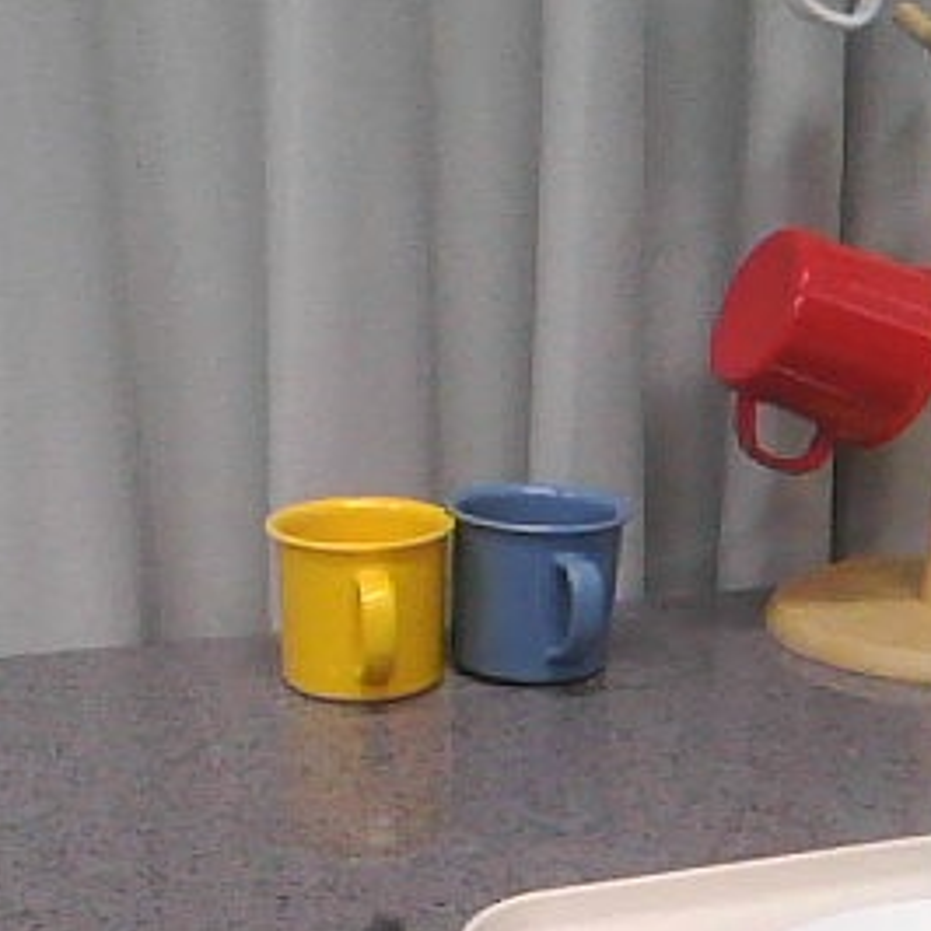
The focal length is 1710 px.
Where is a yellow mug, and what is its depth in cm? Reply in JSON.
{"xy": [365, 558], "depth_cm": 66.5}
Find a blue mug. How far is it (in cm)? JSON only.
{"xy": [537, 547], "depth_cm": 68.5}
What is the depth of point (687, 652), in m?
0.749
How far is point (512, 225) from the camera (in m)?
0.763
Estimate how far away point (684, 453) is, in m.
0.819
